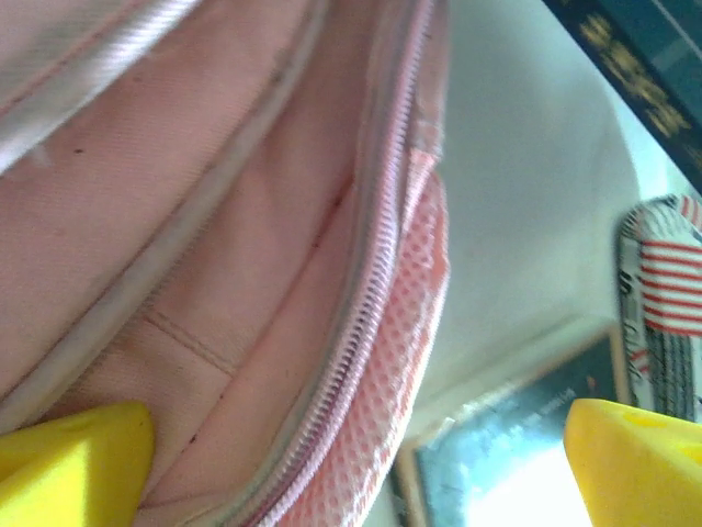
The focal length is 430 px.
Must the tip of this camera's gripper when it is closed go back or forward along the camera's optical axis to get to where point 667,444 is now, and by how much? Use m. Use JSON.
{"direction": "back", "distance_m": 0.024}

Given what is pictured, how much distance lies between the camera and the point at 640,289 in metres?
0.254

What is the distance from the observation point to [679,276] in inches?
9.74

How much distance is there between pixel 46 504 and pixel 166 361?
0.130 feet

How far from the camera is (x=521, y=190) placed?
214 mm

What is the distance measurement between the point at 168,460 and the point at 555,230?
0.210 metres

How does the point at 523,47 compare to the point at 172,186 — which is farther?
the point at 523,47

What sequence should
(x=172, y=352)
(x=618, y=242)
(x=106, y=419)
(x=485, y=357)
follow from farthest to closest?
(x=618, y=242) → (x=485, y=357) → (x=172, y=352) → (x=106, y=419)

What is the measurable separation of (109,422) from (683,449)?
0.100 m

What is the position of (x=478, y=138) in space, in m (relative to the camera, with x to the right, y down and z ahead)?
(0.058, -0.056, 0.197)

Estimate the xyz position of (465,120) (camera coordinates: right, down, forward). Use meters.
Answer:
(0.051, -0.063, 0.192)

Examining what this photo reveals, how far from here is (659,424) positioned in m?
0.077

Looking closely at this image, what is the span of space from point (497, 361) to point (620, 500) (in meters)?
0.132

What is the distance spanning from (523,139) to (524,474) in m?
0.159

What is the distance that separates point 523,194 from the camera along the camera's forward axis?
0.215 metres

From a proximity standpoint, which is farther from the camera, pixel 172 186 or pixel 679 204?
pixel 679 204

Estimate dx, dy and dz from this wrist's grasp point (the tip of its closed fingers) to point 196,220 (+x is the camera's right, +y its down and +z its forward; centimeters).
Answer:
(-4.0, -4.5, 1.3)

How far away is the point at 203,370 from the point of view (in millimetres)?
104

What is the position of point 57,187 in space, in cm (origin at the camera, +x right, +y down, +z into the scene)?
(-6.4, -1.6, 9.3)

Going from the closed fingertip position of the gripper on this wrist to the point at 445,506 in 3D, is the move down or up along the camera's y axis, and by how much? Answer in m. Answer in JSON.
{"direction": "down", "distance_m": 0.063}

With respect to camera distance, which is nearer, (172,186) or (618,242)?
(172,186)

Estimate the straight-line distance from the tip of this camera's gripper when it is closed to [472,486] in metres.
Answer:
0.114

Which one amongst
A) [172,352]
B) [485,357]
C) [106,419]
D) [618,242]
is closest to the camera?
[106,419]

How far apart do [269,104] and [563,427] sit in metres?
0.198

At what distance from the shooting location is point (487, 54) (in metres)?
0.199

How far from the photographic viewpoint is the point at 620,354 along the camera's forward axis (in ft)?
0.753

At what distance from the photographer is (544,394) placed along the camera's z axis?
20.0 centimetres
